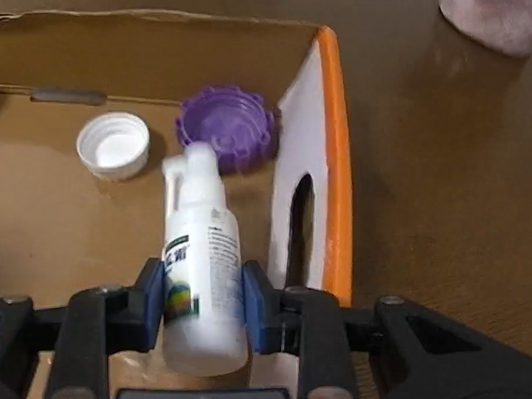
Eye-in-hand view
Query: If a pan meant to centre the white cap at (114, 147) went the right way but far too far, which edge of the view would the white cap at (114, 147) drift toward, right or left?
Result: Right
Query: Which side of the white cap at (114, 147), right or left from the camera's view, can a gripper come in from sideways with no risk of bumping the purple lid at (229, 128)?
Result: Left
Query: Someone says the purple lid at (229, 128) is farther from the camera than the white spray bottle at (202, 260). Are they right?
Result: Yes
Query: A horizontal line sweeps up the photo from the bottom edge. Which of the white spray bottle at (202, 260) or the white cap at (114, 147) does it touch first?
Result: The white spray bottle
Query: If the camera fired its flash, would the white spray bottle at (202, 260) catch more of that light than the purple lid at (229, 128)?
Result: Yes
